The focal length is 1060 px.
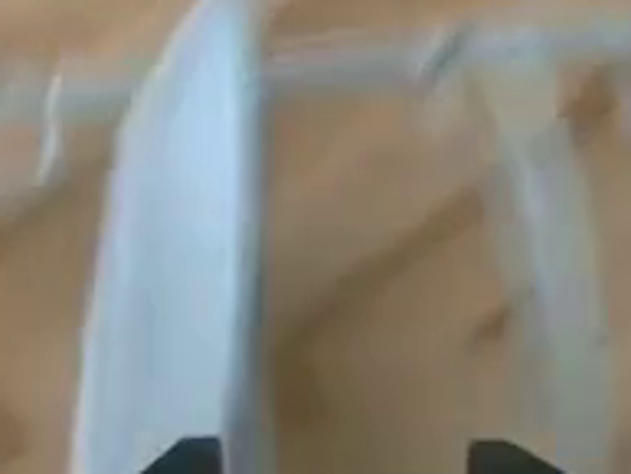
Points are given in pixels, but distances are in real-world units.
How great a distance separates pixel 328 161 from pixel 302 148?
1.1 centimetres

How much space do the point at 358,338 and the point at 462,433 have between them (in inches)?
2.02

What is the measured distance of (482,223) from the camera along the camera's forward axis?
15.82 inches

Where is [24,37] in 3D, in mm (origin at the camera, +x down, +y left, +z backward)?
(-78, 116, -417)

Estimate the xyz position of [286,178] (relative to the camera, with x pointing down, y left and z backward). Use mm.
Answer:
(-22, 12, -406)

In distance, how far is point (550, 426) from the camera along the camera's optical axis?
38.8 centimetres

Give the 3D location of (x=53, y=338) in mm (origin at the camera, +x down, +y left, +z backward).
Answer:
(39, 100, -395)

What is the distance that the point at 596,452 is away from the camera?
0.386 m

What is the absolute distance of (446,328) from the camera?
0.395 m

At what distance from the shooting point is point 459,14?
417 millimetres

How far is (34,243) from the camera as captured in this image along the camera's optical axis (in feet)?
1.318

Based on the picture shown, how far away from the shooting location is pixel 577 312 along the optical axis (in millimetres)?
395

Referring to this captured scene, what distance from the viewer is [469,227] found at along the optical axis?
0.401 m

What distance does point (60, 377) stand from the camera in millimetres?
392
